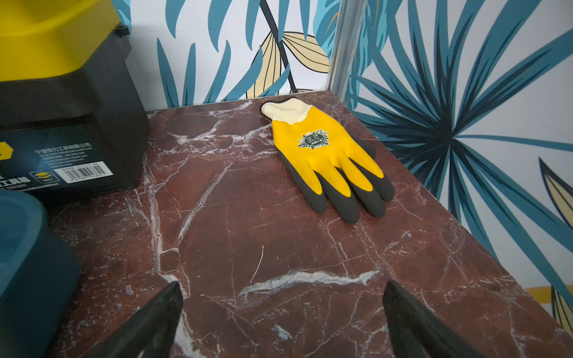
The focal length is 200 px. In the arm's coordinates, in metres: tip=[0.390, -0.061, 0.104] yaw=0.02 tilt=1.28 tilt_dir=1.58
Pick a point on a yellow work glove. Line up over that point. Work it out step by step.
Yellow work glove: pixel (326, 155)
Going straight down, the gripper lands at: (278, 336)
Error right in the image ≈ 0.058 m
Error up in the image ≈ 0.177 m
Image right, in the arm's axes = (cos(yaw), sin(yaw)) = (cos(0.02), sin(0.02)) = (1.000, 0.020)
Image up, in the arm's axes = (-sin(yaw), cos(yaw)) = (-0.020, 1.000)
Move = error right × image right + error up × image up = 0.058 × (1.000, 0.020) + 0.177 × (-0.020, 1.000) = (0.054, 0.178) m
Target = tip + move = (0.390, -0.061) + (0.054, 0.178) = (0.444, 0.117) m
Length of the move = √(0.054² + 0.178²) = 0.186 m
Lined up before the move (within 0.02 m)? 0.186 ≥ 0.02, so no
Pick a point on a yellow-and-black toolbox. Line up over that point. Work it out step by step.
Yellow-and-black toolbox: pixel (62, 93)
Going straight down, the gripper lands at: (278, 336)
Error right in the image ≈ -0.165 m
Error up in the image ≈ 0.110 m
Image right, in the arm's axes = (cos(yaw), sin(yaw)) = (cos(0.02), sin(0.02)) = (1.000, 0.020)
Image up, in the arm's axes = (-sin(yaw), cos(yaw)) = (-0.020, 1.000)
Move = error right × image right + error up × image up = -0.165 × (1.000, 0.020) + 0.110 × (-0.020, 1.000) = (-0.167, 0.107) m
Target = tip + move = (0.390, -0.061) + (-0.167, 0.107) = (0.223, 0.046) m
Length of the move = √((-0.167)² + 0.107²) = 0.198 m
Lined up before the move (within 0.02 m)? 0.198 ≥ 0.02, so no
